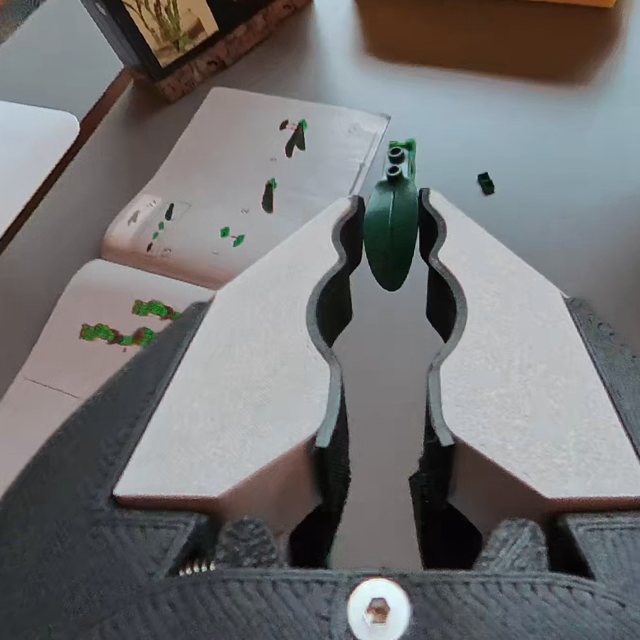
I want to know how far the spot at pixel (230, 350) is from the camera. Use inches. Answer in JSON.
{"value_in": 3.5}
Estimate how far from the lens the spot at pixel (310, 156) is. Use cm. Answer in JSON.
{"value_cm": 43.4}
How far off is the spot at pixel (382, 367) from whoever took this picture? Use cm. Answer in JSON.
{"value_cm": 34.9}
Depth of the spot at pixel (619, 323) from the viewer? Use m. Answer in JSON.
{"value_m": 0.322}
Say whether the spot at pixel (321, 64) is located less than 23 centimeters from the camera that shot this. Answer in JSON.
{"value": false}
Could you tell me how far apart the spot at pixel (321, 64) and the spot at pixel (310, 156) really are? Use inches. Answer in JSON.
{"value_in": 4.5}
